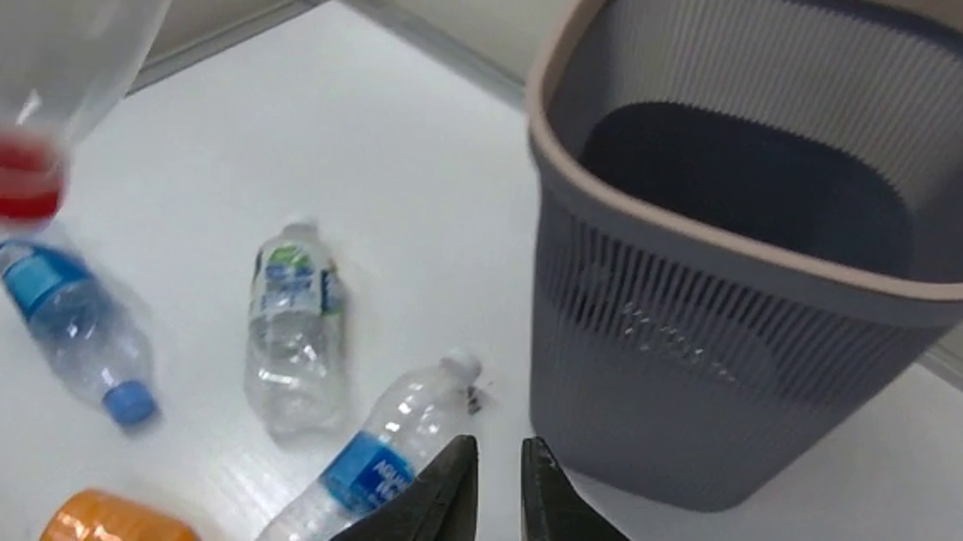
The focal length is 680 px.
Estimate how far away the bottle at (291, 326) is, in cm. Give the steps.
True size: about 7.1 cm
Endpoints: (248, 328), (341, 325)
Size in the image = sqrt((341 - 248)^2 + (328 - 325)^2) = 93 px
Depth = focal length * true size / size in the image = 680 * 7.1 / 93 = 51.9 cm
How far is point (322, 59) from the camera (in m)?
0.80
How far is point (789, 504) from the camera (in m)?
0.53
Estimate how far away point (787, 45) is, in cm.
43.4
